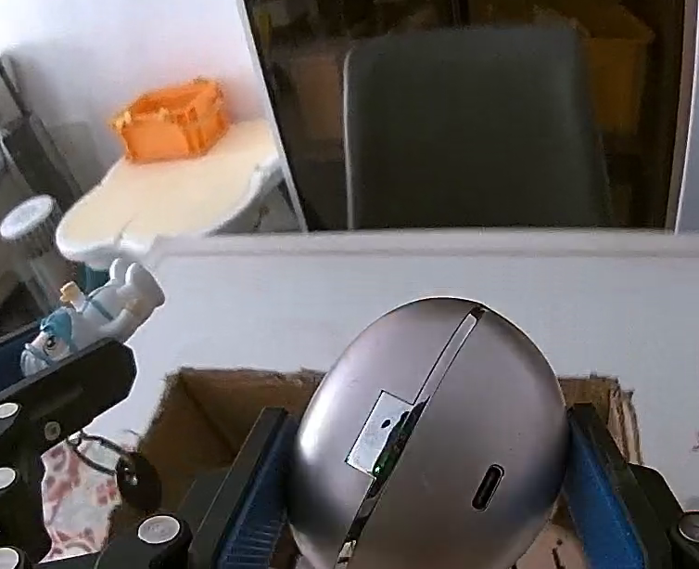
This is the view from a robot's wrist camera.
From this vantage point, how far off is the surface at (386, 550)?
90 millimeters
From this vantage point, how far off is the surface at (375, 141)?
857 millimeters
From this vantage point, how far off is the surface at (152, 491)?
256 millimeters
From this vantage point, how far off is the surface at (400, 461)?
90 millimeters
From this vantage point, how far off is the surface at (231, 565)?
75 millimeters
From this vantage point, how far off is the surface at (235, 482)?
89 millimeters
